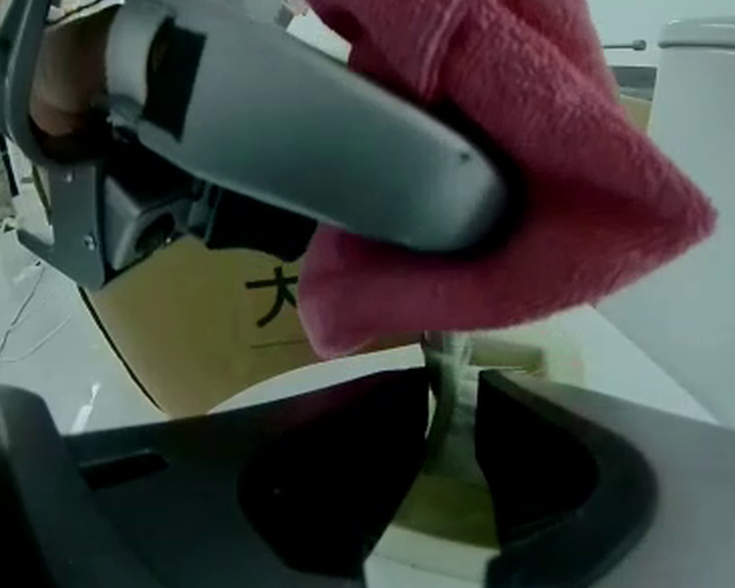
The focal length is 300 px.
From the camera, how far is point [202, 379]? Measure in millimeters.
424 mm
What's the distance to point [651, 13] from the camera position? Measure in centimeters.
20.7 cm
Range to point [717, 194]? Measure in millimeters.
124 mm
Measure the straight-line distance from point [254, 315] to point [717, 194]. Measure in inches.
18.6 in
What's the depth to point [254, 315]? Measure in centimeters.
37.0 cm
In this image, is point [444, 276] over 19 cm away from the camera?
nope
